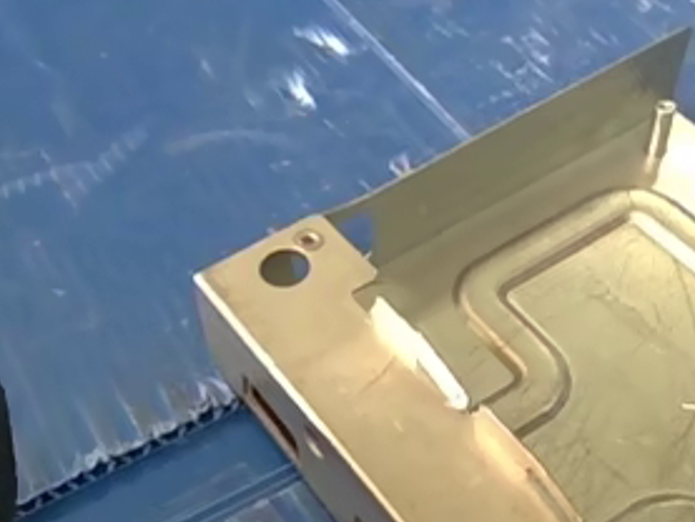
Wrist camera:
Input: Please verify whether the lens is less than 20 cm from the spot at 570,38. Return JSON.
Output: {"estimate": false}
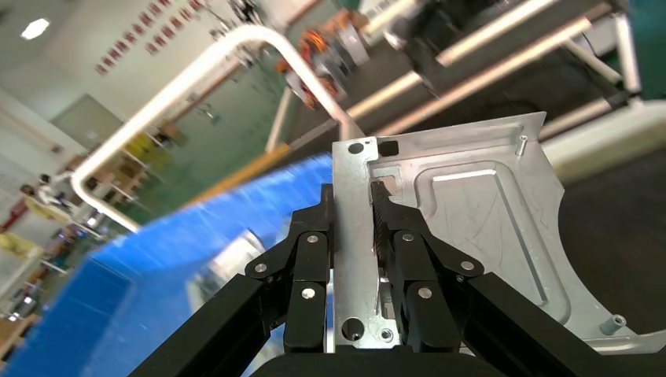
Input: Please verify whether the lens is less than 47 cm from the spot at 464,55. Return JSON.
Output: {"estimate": false}
